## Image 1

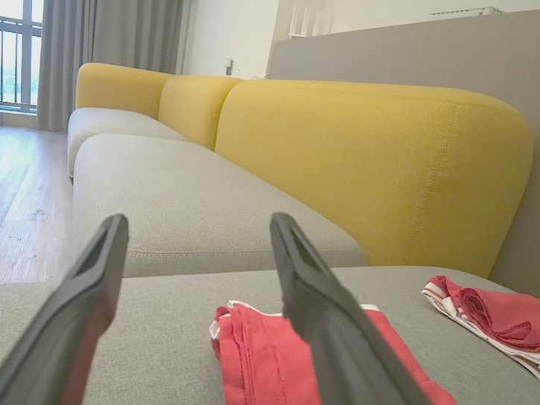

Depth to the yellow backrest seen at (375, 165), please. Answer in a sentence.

The depth is 866 mm.

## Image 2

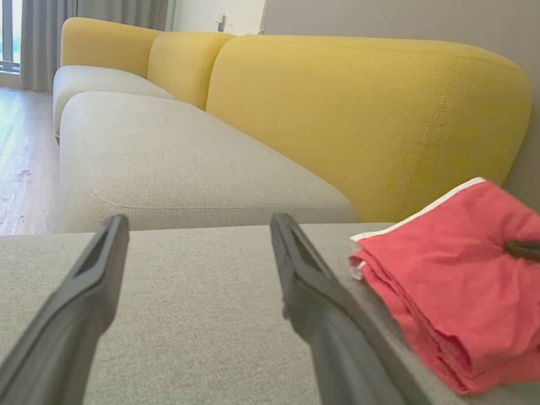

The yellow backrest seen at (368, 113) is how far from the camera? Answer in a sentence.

It's about 847 mm away.

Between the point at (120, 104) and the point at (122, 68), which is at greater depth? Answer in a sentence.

The point at (122, 68) is the more distant one.

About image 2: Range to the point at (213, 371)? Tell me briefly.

Looks like 230 mm.

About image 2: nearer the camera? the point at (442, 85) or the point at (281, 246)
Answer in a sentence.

The point at (281, 246) is the nearer one.

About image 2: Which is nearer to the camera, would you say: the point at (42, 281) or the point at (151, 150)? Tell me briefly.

Closer: the point at (42, 281)

